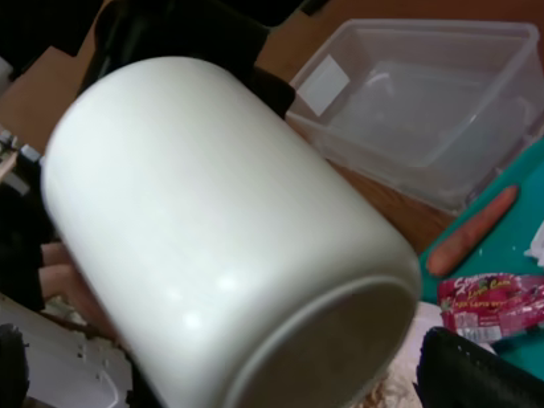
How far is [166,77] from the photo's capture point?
0.11 meters

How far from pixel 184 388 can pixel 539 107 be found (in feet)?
1.75

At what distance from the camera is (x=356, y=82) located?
2.388ft

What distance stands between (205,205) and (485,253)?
0.44m

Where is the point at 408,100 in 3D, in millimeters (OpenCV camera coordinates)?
(196, -152, 647)

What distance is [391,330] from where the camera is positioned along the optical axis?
97 millimetres

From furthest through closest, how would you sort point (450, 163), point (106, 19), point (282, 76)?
point (282, 76)
point (450, 163)
point (106, 19)

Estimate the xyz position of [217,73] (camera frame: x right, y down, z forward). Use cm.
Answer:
(-1.5, -3.7, 11.9)

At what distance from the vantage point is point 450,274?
464 millimetres

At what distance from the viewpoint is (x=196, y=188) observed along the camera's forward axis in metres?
0.09

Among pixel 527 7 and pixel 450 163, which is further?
pixel 527 7

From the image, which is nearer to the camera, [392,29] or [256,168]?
[256,168]

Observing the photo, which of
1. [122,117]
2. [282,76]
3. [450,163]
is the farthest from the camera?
[282,76]

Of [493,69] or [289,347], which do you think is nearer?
[289,347]

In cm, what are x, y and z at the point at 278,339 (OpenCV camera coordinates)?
(0.1, 2.3, 7.5)

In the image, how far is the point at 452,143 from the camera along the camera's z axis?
17.02 inches

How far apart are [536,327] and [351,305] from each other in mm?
355

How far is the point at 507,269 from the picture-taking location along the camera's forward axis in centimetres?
43.4

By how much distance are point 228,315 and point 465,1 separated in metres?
0.78

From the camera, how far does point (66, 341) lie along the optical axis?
376 mm

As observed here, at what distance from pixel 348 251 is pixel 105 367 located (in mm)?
389

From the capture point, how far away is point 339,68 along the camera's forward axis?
70.3 cm
